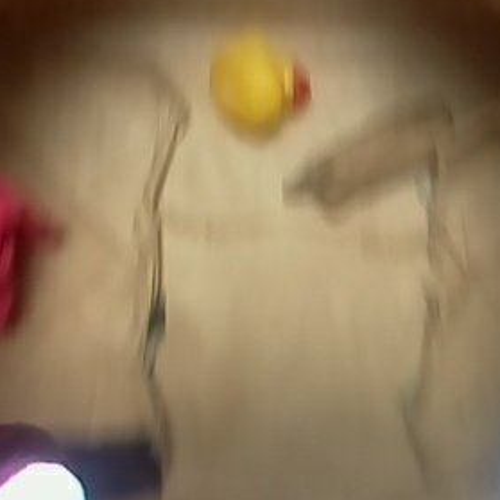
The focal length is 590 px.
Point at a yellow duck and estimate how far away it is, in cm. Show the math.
Pixel: (262, 85)
Opposite edges: (220, 49), (286, 115)
Span in pixels = sqrt((286 - 220)^2 + (115 - 49)^2) = 93 px
Physical span: about 3.3 cm
Depth = focal length * physical span / span in pixels = 590 * 3.3 / 93 = 20.9 cm
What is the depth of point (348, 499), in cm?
21.9
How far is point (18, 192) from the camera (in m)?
0.222
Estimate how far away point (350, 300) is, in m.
0.224
